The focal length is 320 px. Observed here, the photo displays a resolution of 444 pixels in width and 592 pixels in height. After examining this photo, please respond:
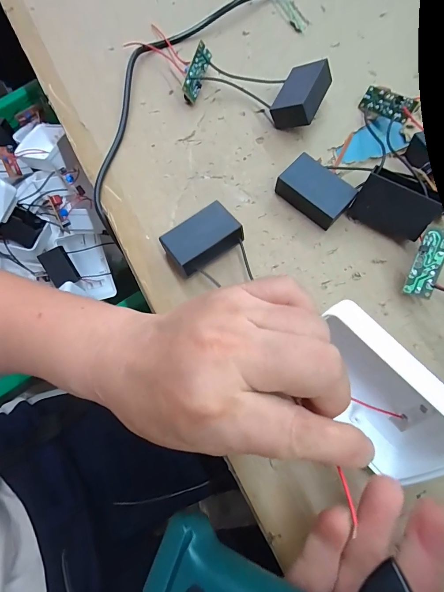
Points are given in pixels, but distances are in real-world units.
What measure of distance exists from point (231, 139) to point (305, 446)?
223mm

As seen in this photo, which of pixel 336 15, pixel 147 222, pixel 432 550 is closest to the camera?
pixel 432 550

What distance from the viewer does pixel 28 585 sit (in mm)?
235

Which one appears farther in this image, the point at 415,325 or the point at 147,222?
the point at 147,222

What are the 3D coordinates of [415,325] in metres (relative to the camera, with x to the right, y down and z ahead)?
(0.124, 0.019, 0.206)

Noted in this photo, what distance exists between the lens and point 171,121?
259 millimetres

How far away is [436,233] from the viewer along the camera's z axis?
198mm

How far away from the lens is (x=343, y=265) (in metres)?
0.219

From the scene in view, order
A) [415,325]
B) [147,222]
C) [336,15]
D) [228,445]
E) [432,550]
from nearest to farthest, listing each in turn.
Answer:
[228,445], [432,550], [415,325], [147,222], [336,15]

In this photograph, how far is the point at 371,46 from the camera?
276 mm

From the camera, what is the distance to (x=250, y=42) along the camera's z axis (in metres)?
0.282

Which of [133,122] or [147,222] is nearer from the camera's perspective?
[147,222]

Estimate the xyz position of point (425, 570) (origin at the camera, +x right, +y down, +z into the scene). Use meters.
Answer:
(0.087, 0.117, 0.136)

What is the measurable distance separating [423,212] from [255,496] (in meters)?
0.198

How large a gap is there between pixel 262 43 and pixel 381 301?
24.6 centimetres

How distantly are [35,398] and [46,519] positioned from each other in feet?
0.454

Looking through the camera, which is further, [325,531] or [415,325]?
[415,325]

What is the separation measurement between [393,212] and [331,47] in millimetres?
175

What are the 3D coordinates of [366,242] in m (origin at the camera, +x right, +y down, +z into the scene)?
(0.101, -0.037, 0.224)

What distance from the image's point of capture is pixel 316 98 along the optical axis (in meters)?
0.233

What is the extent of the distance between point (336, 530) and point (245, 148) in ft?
0.803

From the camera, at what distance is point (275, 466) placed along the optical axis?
0.604 ft

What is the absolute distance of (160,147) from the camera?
0.251m
